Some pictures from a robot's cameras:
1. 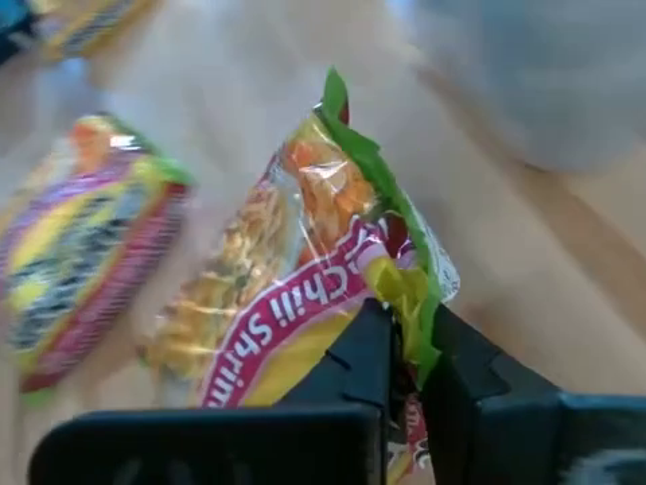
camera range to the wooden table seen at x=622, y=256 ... 0.13 m
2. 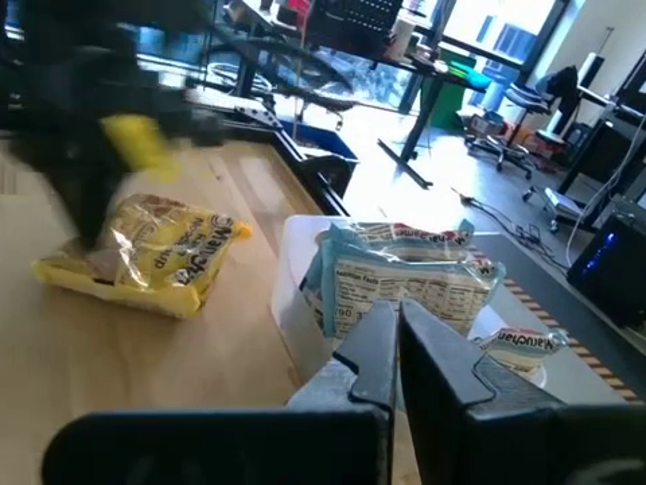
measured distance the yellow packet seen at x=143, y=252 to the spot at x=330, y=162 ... 0.34 m
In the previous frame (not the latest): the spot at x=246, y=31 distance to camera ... 0.29 m
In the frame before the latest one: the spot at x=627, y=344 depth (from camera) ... 0.12 m
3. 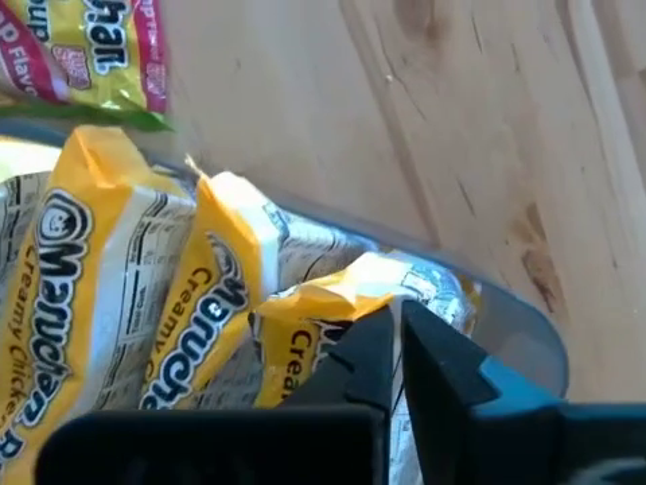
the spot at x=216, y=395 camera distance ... 0.13 m
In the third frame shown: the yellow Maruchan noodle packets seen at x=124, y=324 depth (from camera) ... 0.13 m
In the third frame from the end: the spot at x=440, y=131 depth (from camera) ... 0.18 m
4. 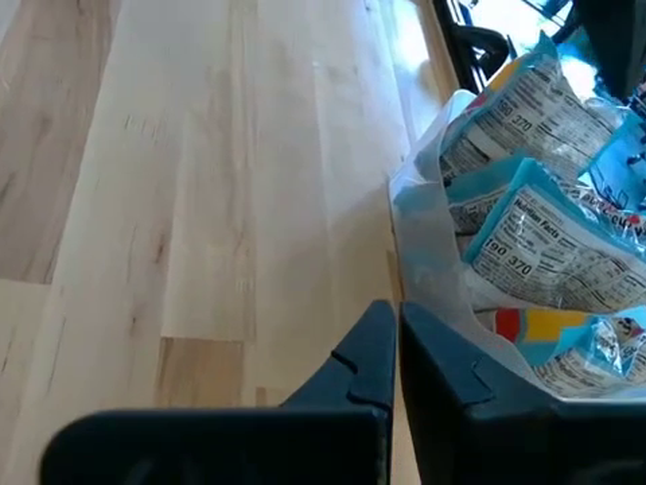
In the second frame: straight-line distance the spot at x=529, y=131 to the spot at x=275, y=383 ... 5.05 m
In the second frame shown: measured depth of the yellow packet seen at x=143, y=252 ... 0.32 m
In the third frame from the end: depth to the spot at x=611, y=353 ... 2.08 m
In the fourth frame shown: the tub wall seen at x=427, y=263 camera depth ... 0.26 m
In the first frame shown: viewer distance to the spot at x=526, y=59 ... 0.17 m
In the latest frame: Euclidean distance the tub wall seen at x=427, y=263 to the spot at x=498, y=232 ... 0.05 m
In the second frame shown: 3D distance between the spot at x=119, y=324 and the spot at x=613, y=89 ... 5.08 m
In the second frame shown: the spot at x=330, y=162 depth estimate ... 0.61 m
